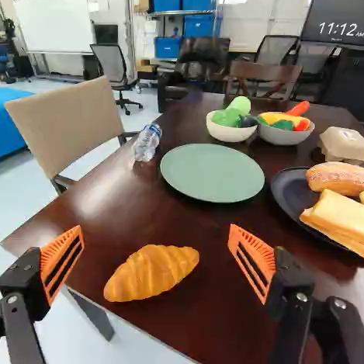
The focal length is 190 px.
When the grey bowl at (289, 136) and the croissant at (151, 273) are compared by distance to the camera, the closer is the croissant.
The physical width of the croissant at (151, 273) comes out to 2.5 inches.
Seen from the camera, of the roll at (342, 179) and the carton at (344, 144) the further one is the carton.
The longest visible dimension of the croissant at (151, 273) is 5.2 inches.
